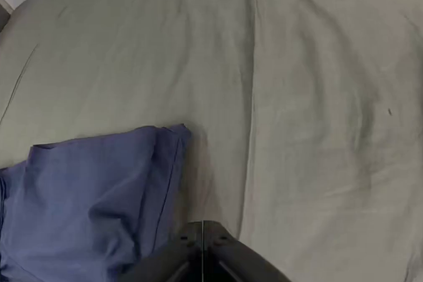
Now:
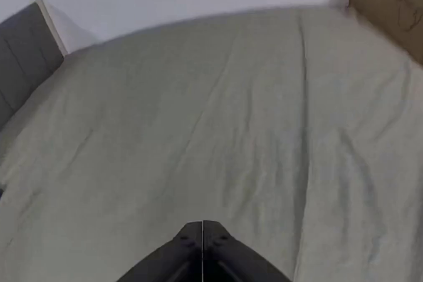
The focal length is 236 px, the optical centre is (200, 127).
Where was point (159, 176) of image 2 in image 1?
[82, 82]
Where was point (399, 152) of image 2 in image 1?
[378, 5]
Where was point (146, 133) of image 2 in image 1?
[73, 46]
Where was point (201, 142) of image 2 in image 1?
[126, 34]
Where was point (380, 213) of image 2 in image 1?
[367, 71]
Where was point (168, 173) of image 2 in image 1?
[90, 75]
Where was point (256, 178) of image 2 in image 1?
[186, 52]
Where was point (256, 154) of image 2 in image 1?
[187, 28]
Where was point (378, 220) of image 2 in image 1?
[366, 80]
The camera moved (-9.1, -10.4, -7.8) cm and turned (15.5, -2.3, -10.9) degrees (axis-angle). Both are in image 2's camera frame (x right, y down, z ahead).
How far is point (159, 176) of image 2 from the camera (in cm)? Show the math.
Same point in image 1: (82, 82)
Lens distortion: too large to triangulate
Estimated depth ≈ 44.4 cm
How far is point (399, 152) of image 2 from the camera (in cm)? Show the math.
Same point in image 1: (378, 5)
Lens distortion: too large to triangulate
Estimated depth ≈ 35.5 cm
